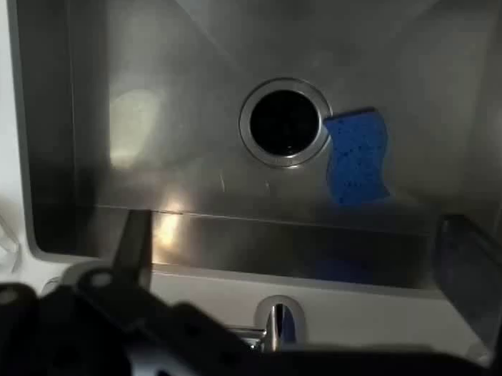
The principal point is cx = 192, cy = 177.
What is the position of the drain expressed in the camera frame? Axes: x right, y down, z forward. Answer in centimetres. (11.6, -6.9, 66.9)
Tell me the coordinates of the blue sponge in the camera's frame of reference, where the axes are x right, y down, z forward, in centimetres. (20.7, -1.9, 66.8)
